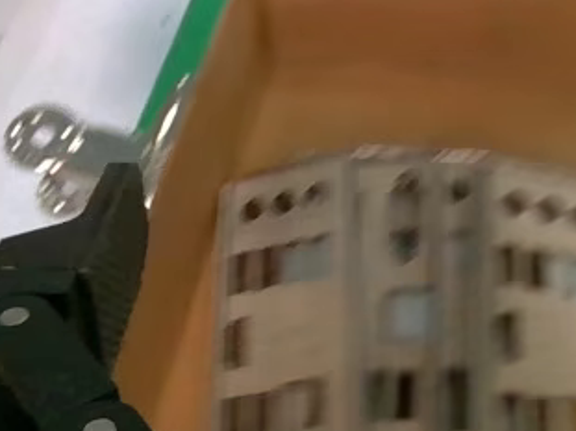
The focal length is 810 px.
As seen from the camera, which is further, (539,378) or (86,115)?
(86,115)

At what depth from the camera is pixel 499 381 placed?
0.222 metres

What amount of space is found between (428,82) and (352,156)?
5.8cm

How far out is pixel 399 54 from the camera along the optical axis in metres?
0.294

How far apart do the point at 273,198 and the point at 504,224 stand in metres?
0.072

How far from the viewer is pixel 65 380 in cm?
10.1

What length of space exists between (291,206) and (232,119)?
4.1 cm

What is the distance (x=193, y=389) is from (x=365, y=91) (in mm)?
123

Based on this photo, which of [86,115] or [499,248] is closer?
[499,248]

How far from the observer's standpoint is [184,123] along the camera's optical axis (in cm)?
24.3

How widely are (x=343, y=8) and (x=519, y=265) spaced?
11.1 centimetres

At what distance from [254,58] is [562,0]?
0.107 m

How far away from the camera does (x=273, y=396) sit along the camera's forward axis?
0.734 feet

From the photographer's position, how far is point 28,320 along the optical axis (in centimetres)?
11.3

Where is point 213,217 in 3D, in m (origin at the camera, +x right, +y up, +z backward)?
(-0.024, 0.000, -0.268)

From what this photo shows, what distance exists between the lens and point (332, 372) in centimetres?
22.2

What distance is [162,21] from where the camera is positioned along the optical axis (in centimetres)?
48.6

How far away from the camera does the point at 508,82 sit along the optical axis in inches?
11.47

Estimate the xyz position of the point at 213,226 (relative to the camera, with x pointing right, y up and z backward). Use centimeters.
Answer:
(-2.4, -0.3, -26.8)

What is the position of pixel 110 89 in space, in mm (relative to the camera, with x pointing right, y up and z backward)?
(-101, 72, -457)
